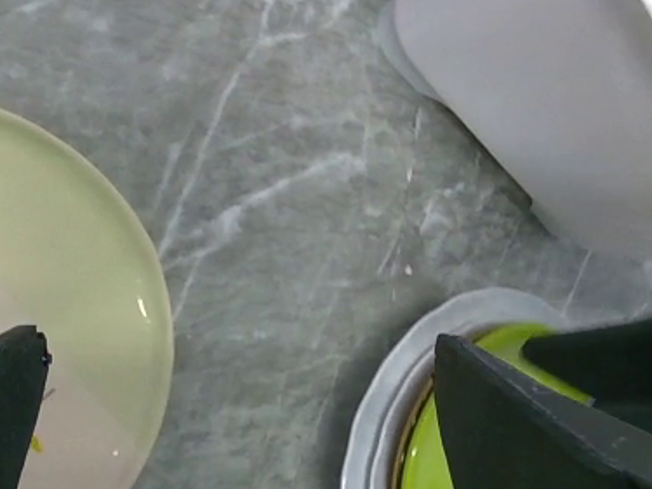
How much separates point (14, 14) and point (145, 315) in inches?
5.65

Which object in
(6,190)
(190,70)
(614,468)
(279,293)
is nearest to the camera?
(614,468)

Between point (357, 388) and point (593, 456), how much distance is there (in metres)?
0.31

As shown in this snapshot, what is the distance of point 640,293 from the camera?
544 mm

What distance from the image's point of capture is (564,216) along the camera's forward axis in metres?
0.43

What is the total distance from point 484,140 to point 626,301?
214 millimetres

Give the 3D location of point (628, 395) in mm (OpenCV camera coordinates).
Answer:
(124, 62, 288)

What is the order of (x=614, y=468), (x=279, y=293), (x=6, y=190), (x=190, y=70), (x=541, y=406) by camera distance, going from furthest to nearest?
(x=279, y=293) → (x=190, y=70) → (x=6, y=190) → (x=541, y=406) → (x=614, y=468)

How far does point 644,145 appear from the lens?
323mm

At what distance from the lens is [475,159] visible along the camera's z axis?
44.0 centimetres

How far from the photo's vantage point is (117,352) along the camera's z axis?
11.93 inches

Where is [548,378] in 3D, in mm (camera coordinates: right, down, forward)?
(95, 58, 301)

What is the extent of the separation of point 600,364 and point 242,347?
0.17 m

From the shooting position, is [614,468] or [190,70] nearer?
[614,468]

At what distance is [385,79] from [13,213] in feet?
0.72

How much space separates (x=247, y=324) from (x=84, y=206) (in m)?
0.10

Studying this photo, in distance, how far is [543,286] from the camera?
480 mm

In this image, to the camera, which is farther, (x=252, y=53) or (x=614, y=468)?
(x=252, y=53)

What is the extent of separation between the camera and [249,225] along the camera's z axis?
349mm

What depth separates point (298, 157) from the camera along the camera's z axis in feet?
1.20

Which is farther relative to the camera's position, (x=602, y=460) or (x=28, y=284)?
(x=28, y=284)

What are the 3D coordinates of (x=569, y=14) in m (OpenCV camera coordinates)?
(0.097, -0.091, 0.283)

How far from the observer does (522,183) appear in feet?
1.41
